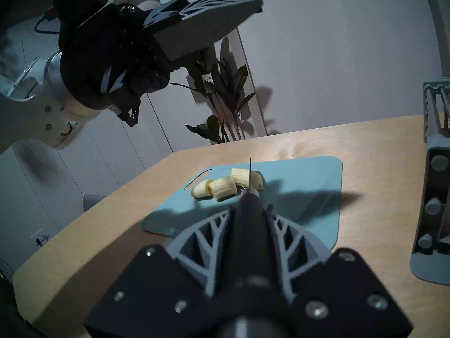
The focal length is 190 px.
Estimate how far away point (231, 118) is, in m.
1.57
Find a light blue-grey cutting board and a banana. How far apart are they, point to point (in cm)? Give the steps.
Light blue-grey cutting board: pixel (301, 187), depth ≈ 25.2 cm
Banana: pixel (224, 187), depth ≈ 26.1 cm
Gap across the image ≈ 10.3 cm
Depth gap = 26.1 - 25.2 = 0.9 cm
Distance = √(gap across the image² + depth gap²) = √(10.3² + 0.9²) = 10.3 cm
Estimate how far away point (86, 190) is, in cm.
185.2
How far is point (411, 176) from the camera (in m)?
0.20
